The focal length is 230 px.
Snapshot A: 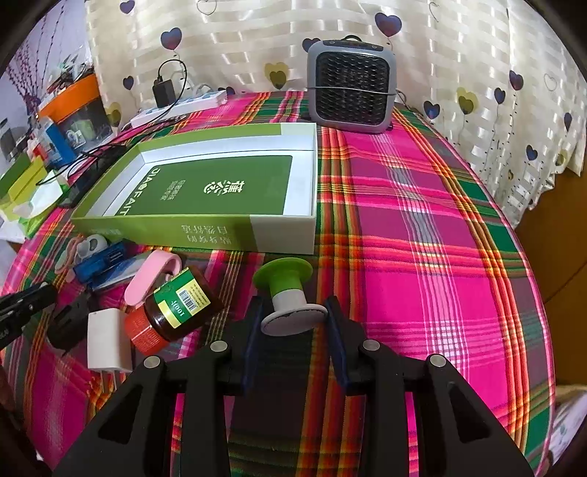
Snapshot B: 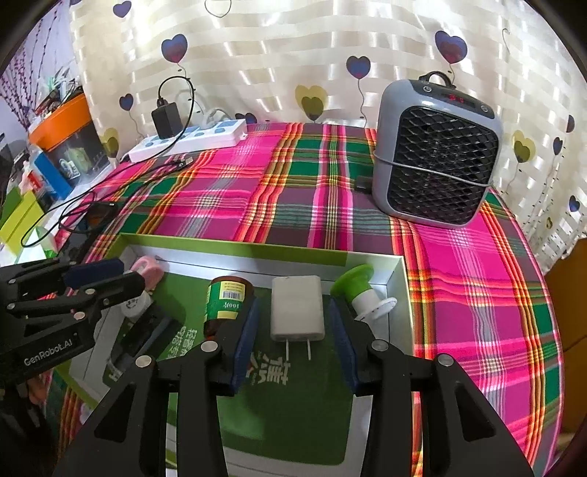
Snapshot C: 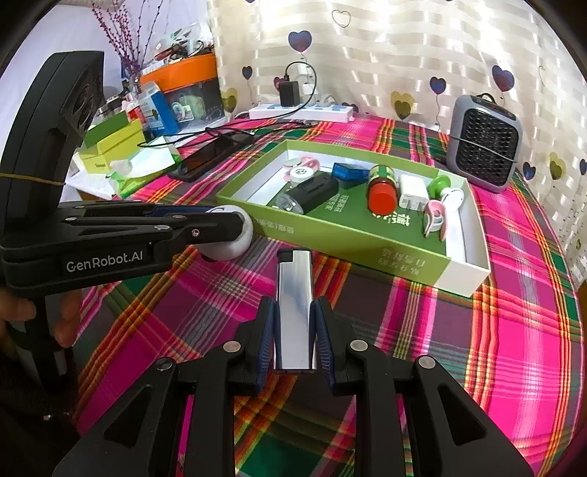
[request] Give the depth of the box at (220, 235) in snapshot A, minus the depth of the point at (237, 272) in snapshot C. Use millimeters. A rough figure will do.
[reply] -40 millimetres
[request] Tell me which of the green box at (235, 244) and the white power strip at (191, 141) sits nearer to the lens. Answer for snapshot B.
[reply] the green box
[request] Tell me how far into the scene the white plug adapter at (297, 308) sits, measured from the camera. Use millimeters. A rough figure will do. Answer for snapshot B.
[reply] 132 millimetres
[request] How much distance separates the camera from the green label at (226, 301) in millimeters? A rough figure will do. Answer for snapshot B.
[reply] 125 millimetres
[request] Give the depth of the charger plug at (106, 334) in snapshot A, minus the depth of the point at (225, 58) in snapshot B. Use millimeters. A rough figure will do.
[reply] -195 millimetres
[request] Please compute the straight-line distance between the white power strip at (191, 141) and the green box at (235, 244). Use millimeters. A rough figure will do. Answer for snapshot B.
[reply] 288 millimetres
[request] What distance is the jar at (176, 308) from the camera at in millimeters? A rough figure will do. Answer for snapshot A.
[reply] 100 millimetres
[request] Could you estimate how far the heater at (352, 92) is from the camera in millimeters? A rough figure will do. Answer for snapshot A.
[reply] 229 millimetres
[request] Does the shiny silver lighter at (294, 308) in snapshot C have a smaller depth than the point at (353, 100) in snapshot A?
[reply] yes
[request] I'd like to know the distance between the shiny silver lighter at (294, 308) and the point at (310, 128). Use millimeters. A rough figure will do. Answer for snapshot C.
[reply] 402 millimetres
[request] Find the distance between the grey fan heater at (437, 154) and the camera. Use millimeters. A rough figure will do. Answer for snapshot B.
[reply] 139 millimetres
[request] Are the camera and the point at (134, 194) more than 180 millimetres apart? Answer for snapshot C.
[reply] yes
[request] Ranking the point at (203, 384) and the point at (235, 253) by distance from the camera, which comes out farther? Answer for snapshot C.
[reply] the point at (235, 253)
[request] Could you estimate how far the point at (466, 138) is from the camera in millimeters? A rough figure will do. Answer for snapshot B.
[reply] 119 millimetres
